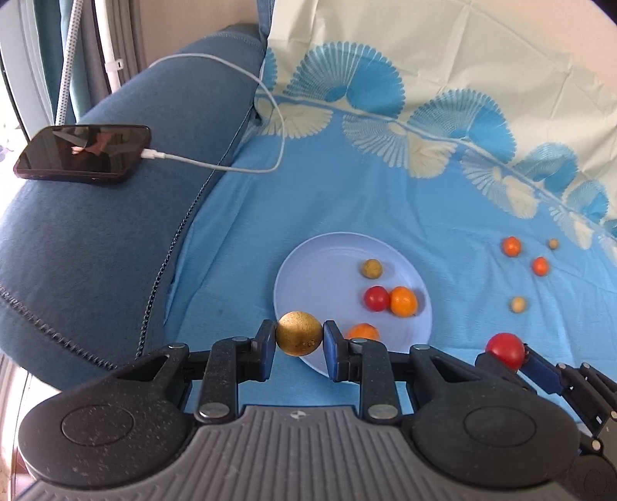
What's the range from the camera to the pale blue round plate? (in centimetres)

35.6 centimeters

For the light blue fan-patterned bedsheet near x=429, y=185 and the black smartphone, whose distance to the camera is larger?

The light blue fan-patterned bedsheet

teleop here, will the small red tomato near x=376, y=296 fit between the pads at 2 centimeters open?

No

